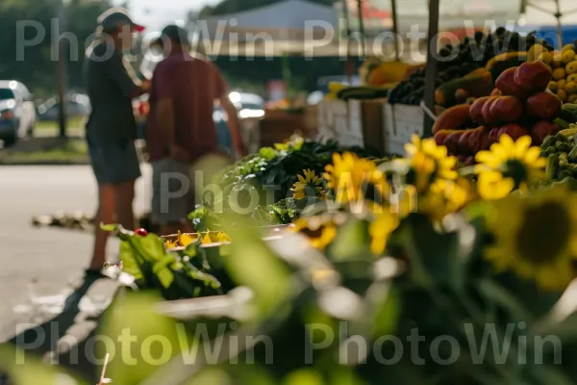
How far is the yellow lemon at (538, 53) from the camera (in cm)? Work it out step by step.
Endpoints: (527, 51), (547, 51)
Real size ≈ 9.4 cm
Size in the image = 547 − 527 = 20 px
Focal length ≈ 960 px
Depth = focal length × real size ÷ size in the image = 960 × 9.4 ÷ 20 = 451.2 cm
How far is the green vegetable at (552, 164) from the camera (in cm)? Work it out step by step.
Endpoints: (553, 153), (550, 179)
Real size ≈ 6.0 cm
Size in the image = √((553 − 550)² + (179 − 153)²) = 26 px
Depth = focal length × real size ÷ size in the image = 960 × 6.0 ÷ 26 = 221.5 cm
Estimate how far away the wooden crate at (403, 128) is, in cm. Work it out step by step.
Endpoints: (402, 104), (402, 154)
Real size ≈ 27.2 cm
Size in the image = 154 − 104 = 50 px
Depth = focal length × real size ÷ size in the image = 960 × 27.2 ÷ 50 = 522.2 cm
